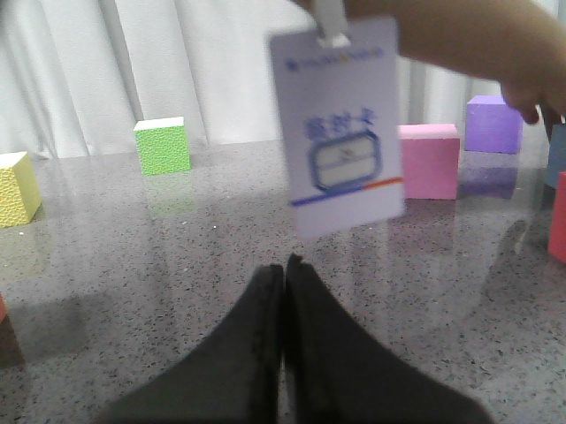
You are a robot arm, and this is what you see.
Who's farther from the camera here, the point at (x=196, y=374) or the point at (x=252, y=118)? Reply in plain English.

The point at (x=252, y=118) is deeper.

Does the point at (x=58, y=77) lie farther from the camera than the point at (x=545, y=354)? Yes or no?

Yes

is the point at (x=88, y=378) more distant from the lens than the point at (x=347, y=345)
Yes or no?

Yes

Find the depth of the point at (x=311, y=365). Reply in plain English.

It's roughly 7 centimetres from the lens.

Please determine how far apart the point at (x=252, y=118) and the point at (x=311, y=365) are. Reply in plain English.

Roughly 63 centimetres.

